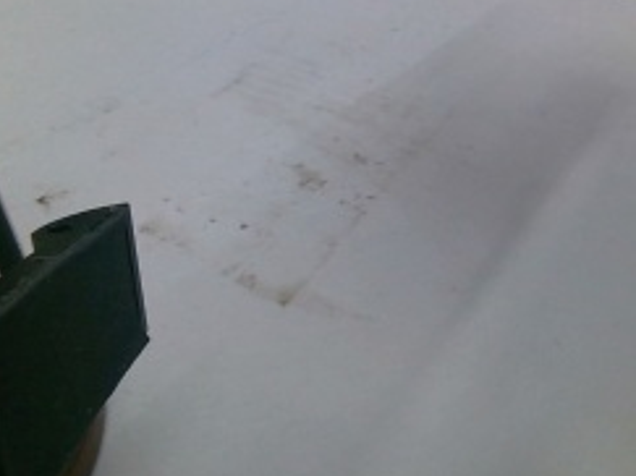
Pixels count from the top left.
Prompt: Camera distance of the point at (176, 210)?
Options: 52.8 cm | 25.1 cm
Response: 25.1 cm

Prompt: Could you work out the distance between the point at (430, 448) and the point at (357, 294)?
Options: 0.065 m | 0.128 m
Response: 0.065 m

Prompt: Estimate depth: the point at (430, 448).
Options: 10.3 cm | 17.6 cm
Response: 17.6 cm

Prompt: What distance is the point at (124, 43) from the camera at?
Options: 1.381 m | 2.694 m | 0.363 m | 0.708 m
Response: 0.363 m

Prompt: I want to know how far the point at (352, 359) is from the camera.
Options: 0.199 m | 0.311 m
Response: 0.199 m

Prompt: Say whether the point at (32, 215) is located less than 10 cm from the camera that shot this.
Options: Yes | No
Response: No

